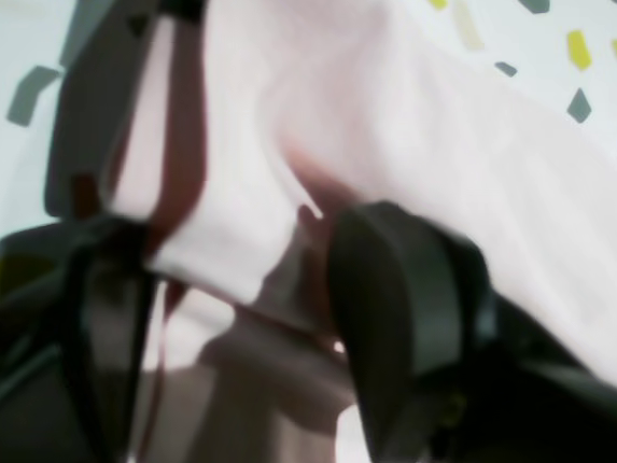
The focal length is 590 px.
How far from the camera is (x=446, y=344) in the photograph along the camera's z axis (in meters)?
0.08

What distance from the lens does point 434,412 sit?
0.08 metres

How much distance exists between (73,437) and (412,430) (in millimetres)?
49

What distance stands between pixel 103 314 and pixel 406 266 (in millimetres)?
44

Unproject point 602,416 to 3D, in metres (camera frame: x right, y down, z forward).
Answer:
(0.032, 0.020, 0.063)

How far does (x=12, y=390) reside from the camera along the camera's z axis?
6.7cm

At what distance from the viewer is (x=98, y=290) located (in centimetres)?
8.4

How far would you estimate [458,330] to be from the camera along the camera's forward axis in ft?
0.26

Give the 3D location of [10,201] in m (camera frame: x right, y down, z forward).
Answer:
(-0.059, -0.006, 0.114)

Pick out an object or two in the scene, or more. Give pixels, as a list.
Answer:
- T-shirt (325, 122)

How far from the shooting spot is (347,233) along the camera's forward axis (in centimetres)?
10.1

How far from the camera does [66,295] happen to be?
0.265 ft

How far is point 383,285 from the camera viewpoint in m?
0.09

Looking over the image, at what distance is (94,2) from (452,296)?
0.332 ft
